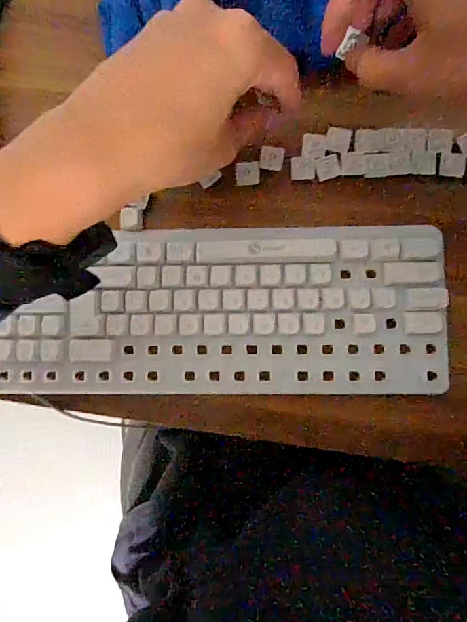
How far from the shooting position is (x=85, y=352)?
0.297 m

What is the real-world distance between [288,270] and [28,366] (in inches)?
8.42

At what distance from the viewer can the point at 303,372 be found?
28.9cm

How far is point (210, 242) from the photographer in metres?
0.295

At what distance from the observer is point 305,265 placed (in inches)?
11.54

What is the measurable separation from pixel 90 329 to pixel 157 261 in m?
0.073

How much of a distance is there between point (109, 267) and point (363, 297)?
0.196m

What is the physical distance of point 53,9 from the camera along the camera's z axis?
313mm

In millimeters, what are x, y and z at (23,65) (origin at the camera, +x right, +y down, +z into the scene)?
(-171, -200, 314)

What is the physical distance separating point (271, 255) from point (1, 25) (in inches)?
11.37

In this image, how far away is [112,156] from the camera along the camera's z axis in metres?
0.181

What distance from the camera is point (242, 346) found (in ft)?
0.963

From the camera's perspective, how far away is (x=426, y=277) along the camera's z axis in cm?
28.6

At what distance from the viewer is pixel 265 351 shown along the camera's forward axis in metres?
0.292

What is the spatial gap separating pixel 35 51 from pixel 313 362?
1.100 feet

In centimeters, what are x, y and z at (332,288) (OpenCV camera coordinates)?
(7.5, -1.7, 29.2)

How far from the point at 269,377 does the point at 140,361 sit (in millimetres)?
99

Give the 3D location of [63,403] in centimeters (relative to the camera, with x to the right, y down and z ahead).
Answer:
(-13.6, 7.4, 30.9)
